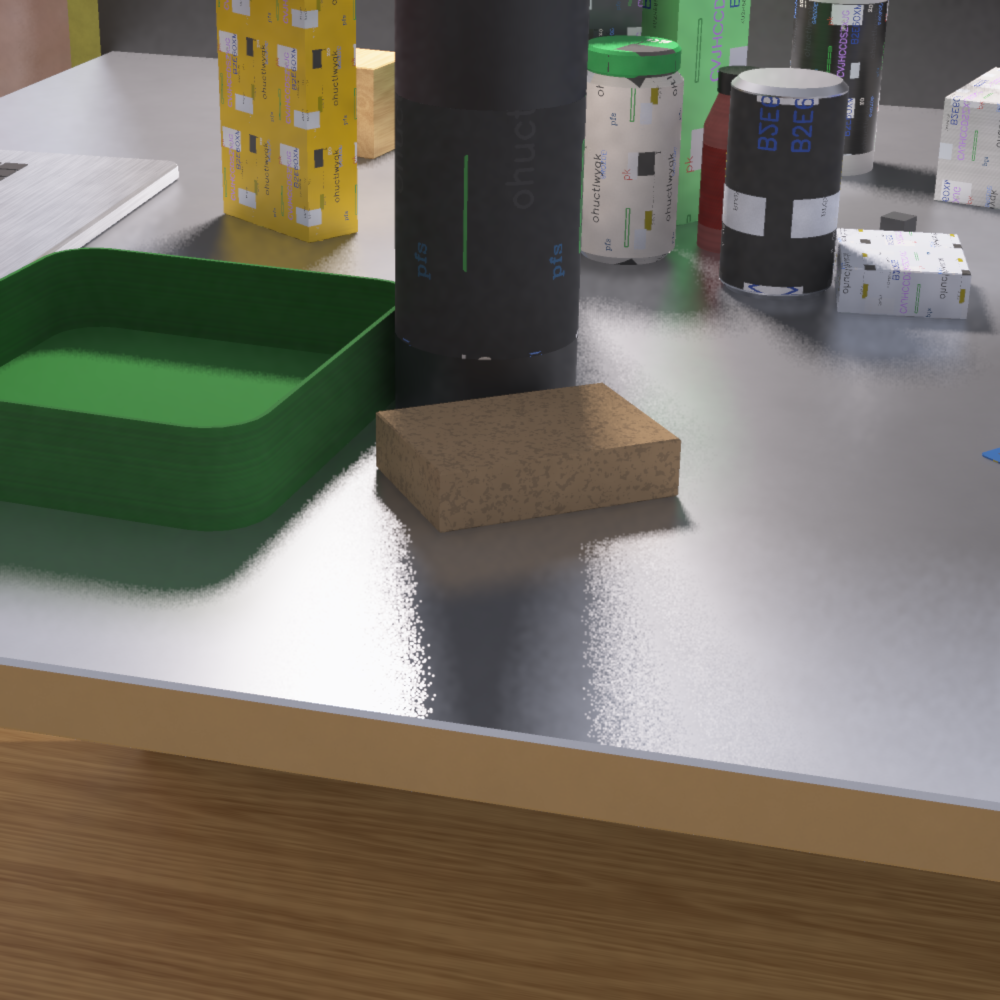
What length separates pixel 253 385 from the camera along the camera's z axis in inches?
38.50

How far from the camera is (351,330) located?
3.327 feet

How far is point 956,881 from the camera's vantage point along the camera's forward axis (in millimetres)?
1883

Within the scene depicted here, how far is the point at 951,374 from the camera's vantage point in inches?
40.23

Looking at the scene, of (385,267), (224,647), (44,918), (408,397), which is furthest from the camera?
(44,918)

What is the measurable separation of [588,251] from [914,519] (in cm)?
40.1

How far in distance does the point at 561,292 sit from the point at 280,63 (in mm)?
369

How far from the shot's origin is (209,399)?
0.959 meters

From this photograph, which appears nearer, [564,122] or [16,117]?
[564,122]

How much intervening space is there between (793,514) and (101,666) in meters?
0.309

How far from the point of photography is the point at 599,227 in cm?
118.3

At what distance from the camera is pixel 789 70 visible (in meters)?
1.132

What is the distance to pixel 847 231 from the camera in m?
1.173

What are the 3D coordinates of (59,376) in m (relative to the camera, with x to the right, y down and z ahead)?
(-0.220, -0.062, 0.985)

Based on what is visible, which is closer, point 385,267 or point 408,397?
point 408,397

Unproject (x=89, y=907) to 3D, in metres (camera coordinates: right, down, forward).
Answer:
(-0.378, 0.376, 1.818)

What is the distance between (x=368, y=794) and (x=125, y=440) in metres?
1.233

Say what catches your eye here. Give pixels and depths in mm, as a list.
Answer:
- jar [631,149]: 1160 mm
- can [782,182]: 1102 mm
